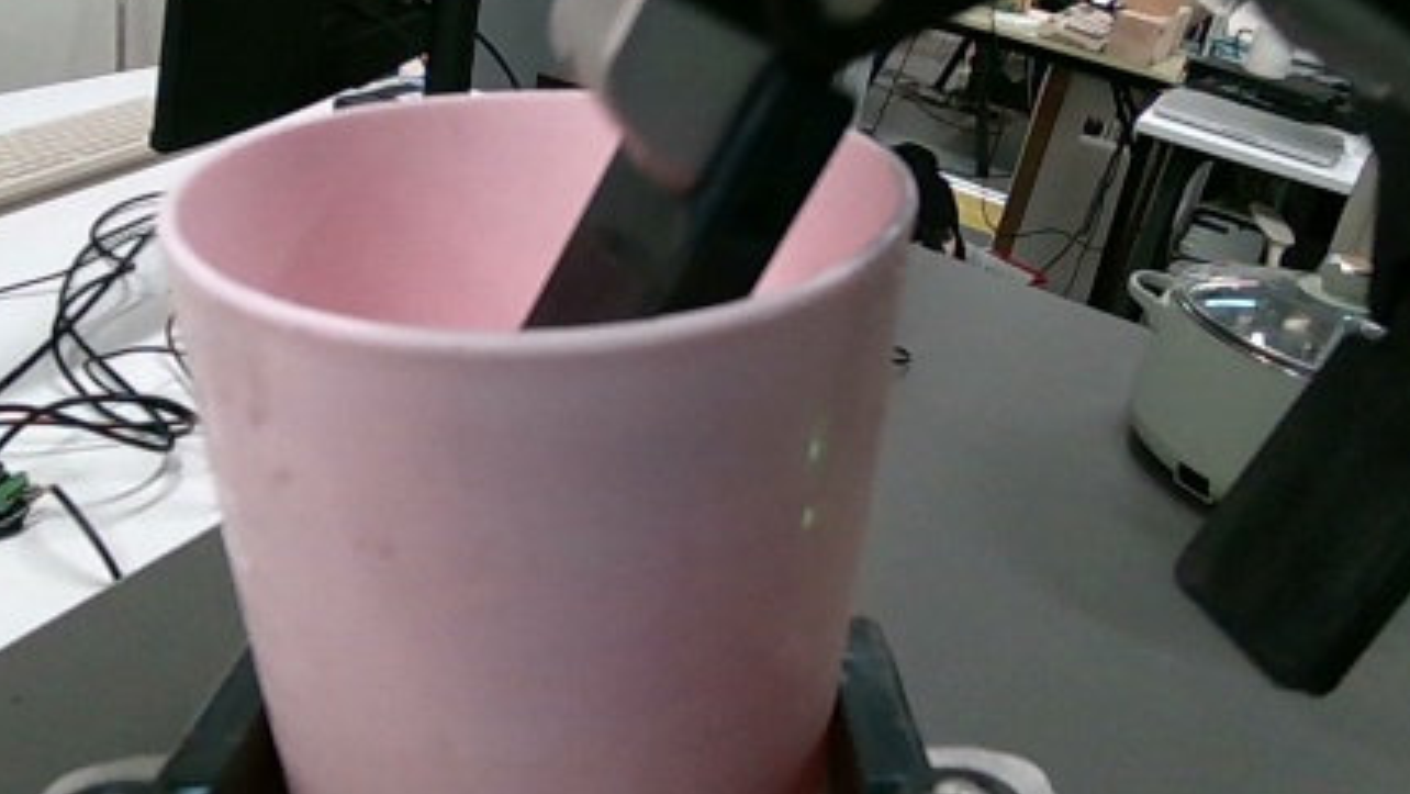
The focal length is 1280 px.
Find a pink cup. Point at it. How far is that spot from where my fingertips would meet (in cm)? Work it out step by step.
Where the fingertips would meet: pixel (573, 736), depth ≈ 16.4 cm
Pink cup: pixel (545, 568), depth ≈ 9.5 cm
Ahead = object depth − fingertip depth = 9.5 − 16.4 = -6.9 cm
Right of the fingertips ≈ 0.2 cm
Down from the fingertips ≈ -3.9 cm
Total distance = √(ahead² + right² + down²) = √((-6.9)² + 0.2² + (-3.9)²) = 7.9 cm
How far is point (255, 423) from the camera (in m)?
0.096
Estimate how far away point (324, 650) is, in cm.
10.6
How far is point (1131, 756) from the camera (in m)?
0.715
